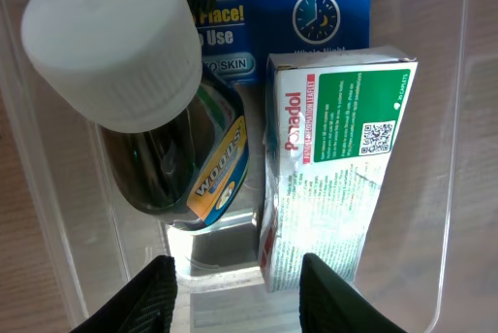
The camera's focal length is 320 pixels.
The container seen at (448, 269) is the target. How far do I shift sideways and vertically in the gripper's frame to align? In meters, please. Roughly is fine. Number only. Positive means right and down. 0.15, 0.09
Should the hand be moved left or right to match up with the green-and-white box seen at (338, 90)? right
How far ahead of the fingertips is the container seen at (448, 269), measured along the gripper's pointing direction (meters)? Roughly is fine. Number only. 0.09
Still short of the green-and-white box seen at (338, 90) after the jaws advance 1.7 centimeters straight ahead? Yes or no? Yes
